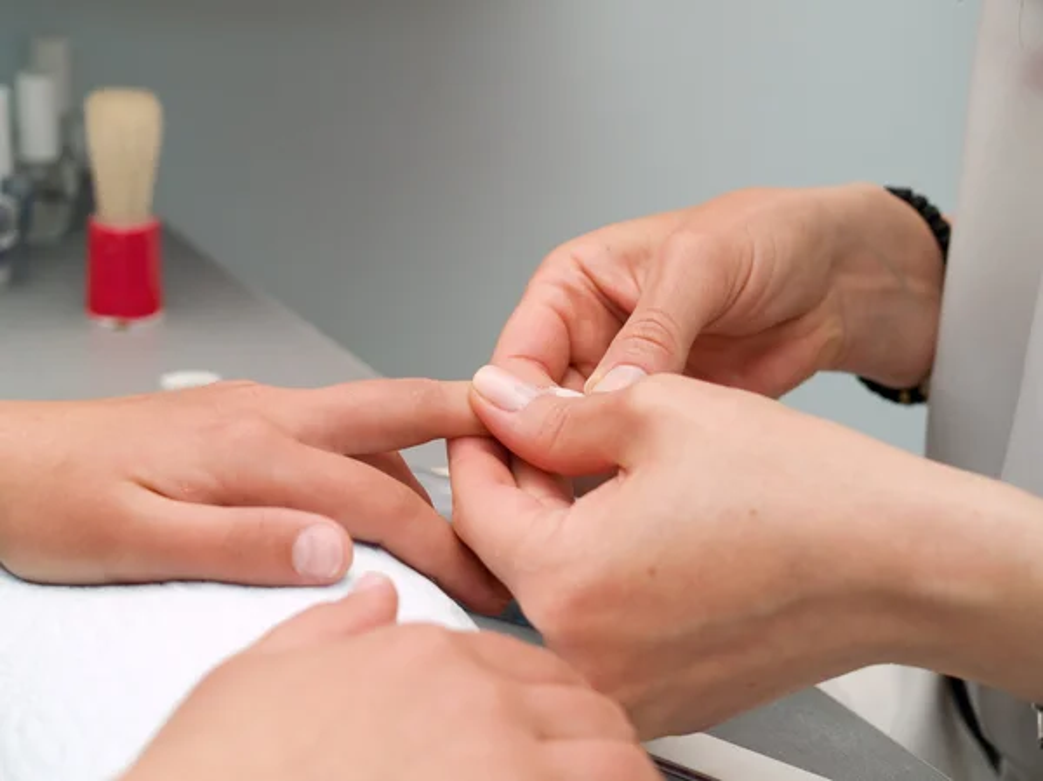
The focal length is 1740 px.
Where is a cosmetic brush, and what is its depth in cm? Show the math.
Location: (124, 206)
Endpoints: (124, 89), (124, 324)
Size in pixels = 324 - 89 = 235 px
Physical size: about 8.8 cm
Depth = focal length * physical size / size in pixels = 1740 * 8.8 / 235 = 65.2 cm
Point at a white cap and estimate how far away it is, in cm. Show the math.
Location: (37, 119)
Endpoints: (32, 72), (40, 162)
Size in pixels = sqrt((40 - 32)^2 + (162 - 72)^2) = 90 px
Physical size: about 3.6 cm
Depth = focal length * physical size / size in pixels = 1740 * 3.6 / 90 = 69.6 cm
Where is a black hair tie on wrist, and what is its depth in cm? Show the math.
Location: (943, 240)
Endpoints: (897, 402), (929, 200)
Size in pixels = sqrt((929 - 897)^2 + (402 - 200)^2) = 205 px
Physical size: about 7.0 cm
Depth = focal length * physical size / size in pixels = 1740 * 7.0 / 205 = 59.4 cm
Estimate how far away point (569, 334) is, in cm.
54.1
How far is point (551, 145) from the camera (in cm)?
82.6
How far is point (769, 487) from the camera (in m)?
0.434
